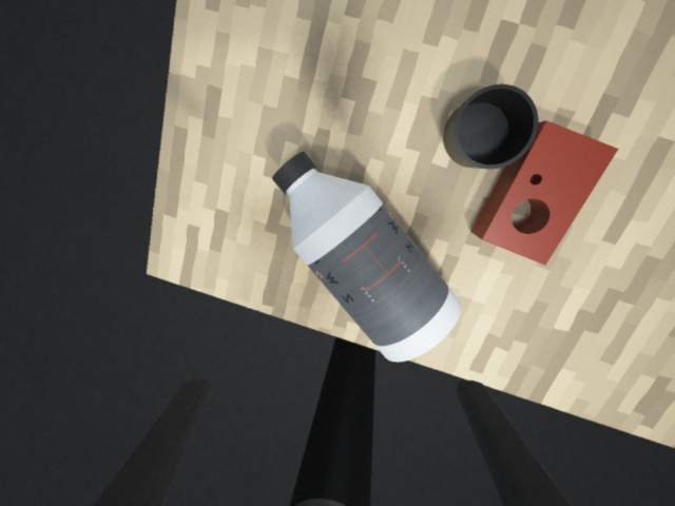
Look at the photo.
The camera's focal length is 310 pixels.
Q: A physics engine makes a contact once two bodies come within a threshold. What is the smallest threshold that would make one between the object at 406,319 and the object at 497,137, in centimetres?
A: 5.7 cm.
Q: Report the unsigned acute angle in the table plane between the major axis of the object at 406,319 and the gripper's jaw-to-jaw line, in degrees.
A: 50 deg.
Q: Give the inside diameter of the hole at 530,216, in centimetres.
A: 2.4 cm.
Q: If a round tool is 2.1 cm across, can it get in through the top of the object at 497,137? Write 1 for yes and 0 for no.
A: 1
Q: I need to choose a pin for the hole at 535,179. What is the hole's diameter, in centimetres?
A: 0.7 cm.
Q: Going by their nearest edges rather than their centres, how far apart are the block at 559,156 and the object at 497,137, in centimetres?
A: 0.5 cm.
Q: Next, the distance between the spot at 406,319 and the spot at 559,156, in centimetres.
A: 14.3 cm.
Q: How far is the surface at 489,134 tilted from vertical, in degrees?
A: 90 deg.
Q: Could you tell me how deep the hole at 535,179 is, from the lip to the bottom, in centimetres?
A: 1.3 cm.
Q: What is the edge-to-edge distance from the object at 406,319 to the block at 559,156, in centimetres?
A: 3.8 cm.
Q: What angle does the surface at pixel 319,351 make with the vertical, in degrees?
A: 90 deg.
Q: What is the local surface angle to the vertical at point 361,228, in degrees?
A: 60 deg.
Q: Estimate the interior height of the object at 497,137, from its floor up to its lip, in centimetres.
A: 3.8 cm.
